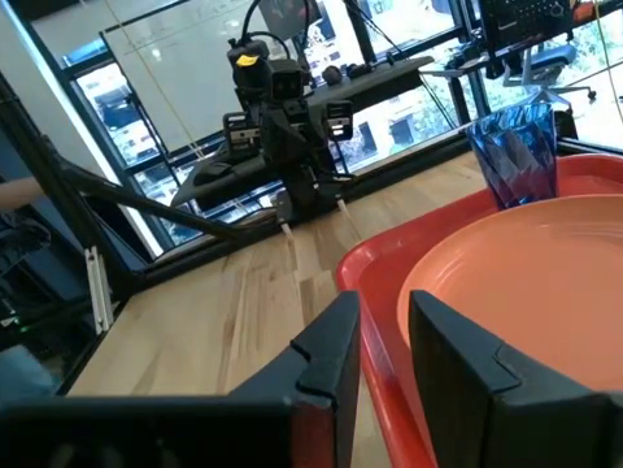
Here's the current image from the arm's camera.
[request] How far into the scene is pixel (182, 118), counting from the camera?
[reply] 322.4 centimeters
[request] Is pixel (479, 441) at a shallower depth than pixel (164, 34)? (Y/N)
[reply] Y
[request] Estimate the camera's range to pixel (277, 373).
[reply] 6.4 centimeters
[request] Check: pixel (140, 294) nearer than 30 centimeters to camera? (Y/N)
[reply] N
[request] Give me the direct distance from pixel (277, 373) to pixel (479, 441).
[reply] 3.3 centimeters
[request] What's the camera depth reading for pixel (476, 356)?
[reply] 6.8 centimeters
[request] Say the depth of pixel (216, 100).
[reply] 316.6 centimeters
